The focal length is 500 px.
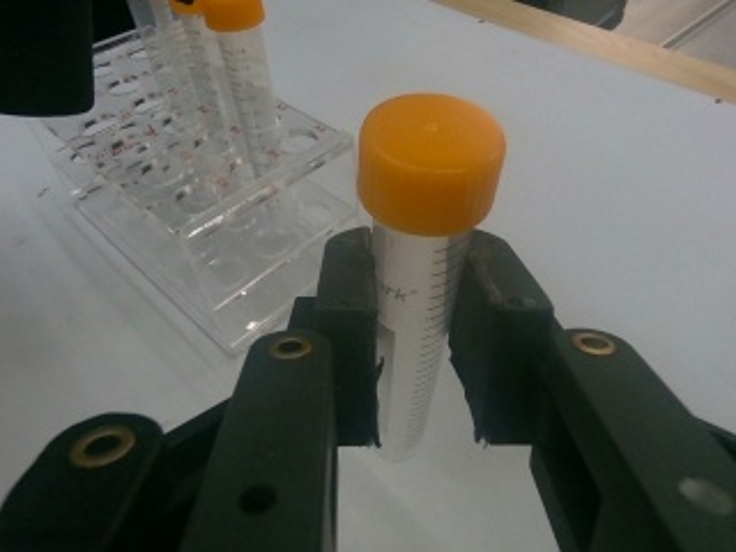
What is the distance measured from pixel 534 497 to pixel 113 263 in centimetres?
22.2

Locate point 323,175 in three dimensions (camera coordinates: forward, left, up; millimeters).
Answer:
(297, 26, 59)

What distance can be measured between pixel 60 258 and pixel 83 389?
0.277ft

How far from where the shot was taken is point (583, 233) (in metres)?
0.261

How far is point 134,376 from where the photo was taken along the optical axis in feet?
0.698

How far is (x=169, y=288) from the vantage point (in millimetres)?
243

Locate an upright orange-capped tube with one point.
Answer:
[419, 277]

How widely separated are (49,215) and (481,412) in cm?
28.5

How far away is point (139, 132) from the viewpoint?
0.701 ft

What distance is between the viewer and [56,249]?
26.3 cm

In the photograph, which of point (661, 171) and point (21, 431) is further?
point (661, 171)

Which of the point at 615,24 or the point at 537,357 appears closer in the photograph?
the point at 537,357

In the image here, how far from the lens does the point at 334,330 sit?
0.077 m

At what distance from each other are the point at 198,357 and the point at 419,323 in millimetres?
154

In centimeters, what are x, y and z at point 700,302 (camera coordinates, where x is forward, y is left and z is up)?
(22.8, -15.5, -1.2)

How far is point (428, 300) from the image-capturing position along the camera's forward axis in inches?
3.36

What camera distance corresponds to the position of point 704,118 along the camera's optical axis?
0.326m

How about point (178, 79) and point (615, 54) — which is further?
point (615, 54)
